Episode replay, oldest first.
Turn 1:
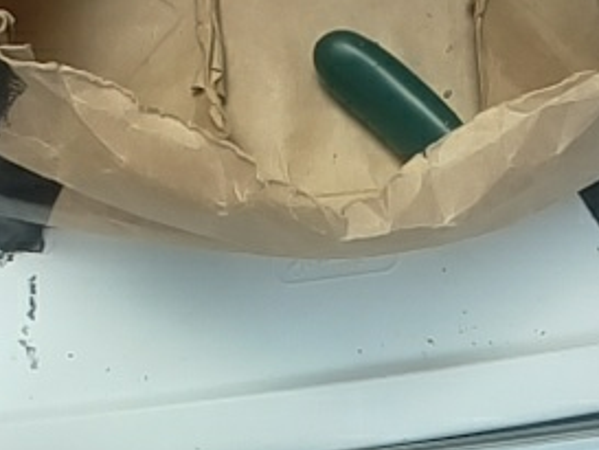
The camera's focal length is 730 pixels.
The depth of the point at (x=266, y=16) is 30 cm.
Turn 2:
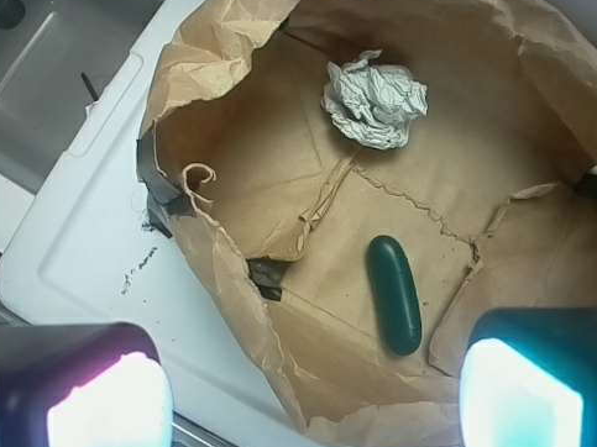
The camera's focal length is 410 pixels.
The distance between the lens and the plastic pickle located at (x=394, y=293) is 25 cm.
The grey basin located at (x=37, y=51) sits 34 cm from the camera.
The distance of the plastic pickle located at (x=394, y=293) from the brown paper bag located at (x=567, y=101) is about 15 cm.
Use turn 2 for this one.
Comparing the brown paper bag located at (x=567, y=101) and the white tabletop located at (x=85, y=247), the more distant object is the white tabletop.
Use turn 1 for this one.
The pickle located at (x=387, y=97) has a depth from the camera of 28 cm.
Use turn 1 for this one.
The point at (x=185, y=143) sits 15 cm from the camera.
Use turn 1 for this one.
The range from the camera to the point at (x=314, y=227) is 15 cm.
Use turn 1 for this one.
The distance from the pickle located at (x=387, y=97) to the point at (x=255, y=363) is 11 cm.
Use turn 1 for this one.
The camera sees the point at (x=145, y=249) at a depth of 28 cm.
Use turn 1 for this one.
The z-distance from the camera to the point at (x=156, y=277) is 28 cm.
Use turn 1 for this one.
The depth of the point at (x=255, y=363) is 28 cm.
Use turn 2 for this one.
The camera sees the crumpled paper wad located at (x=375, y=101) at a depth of 24 cm.
